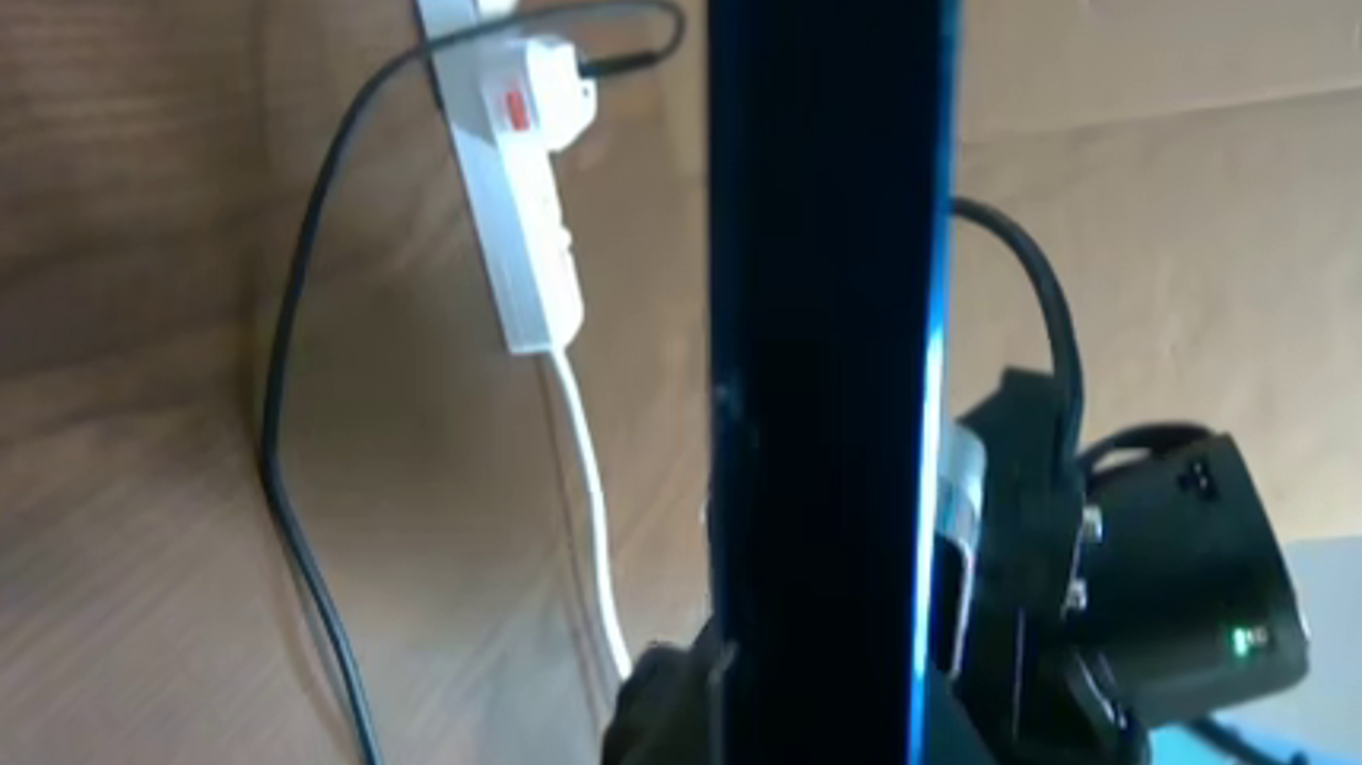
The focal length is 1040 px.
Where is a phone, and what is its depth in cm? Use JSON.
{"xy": [827, 207], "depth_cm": 5.2}
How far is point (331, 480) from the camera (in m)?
0.352
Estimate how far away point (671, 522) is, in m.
0.753
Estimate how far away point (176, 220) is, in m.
0.294
